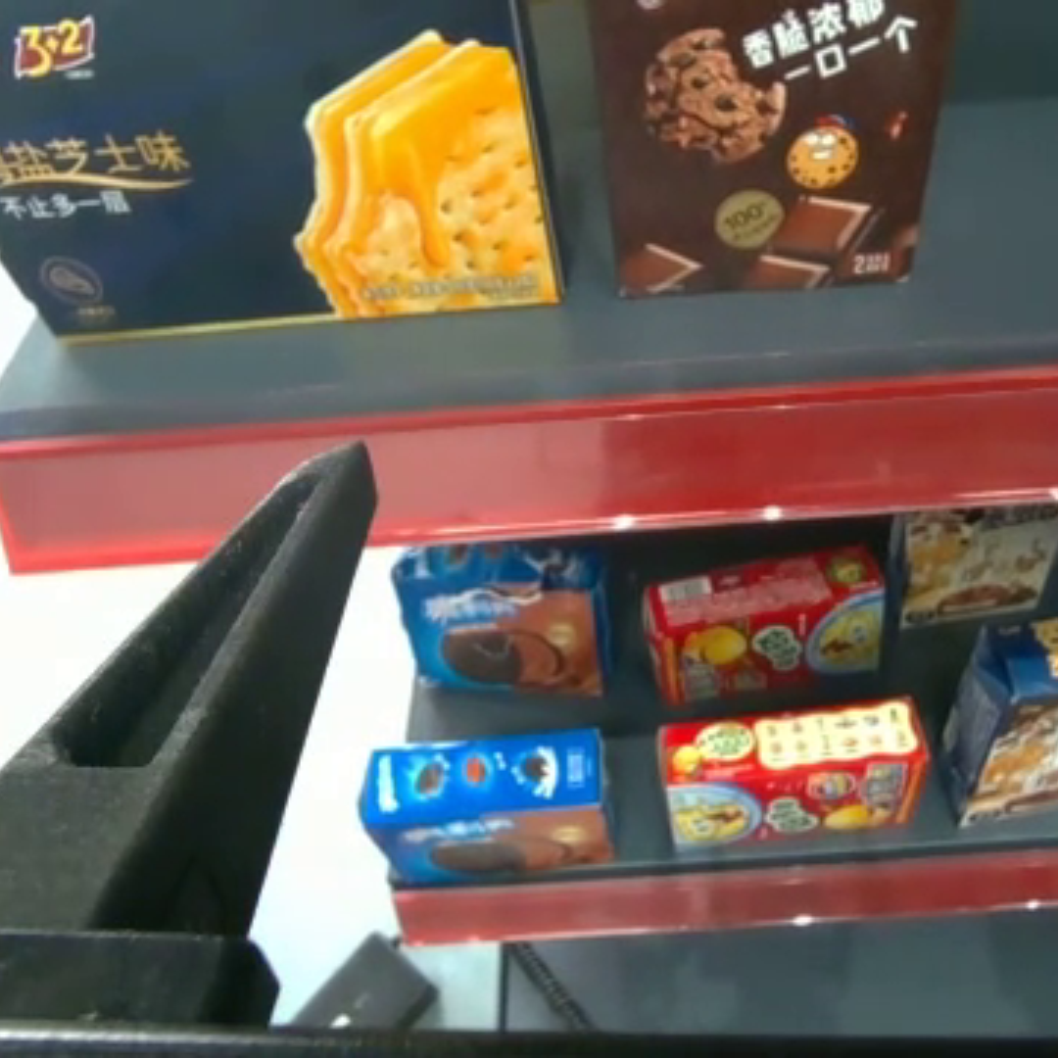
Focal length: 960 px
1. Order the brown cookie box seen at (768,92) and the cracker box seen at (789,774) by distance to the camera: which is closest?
brown cookie box
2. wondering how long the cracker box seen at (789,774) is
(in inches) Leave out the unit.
5.5
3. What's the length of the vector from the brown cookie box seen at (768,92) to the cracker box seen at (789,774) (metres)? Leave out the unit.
0.362
